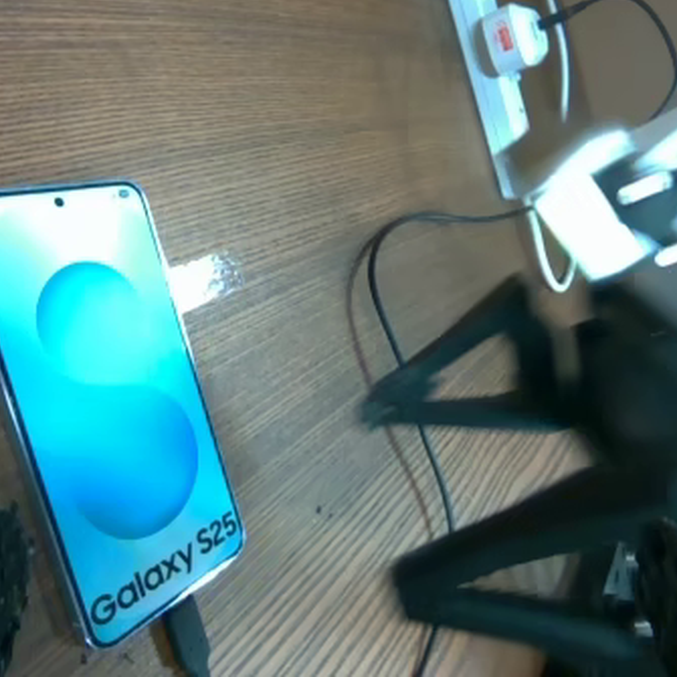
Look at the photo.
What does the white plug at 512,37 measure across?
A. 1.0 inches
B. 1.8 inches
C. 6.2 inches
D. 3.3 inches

B

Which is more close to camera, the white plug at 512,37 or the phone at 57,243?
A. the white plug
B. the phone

B

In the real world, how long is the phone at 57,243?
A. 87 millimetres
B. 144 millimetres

B

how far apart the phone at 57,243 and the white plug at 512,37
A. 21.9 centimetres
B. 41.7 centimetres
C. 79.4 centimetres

B

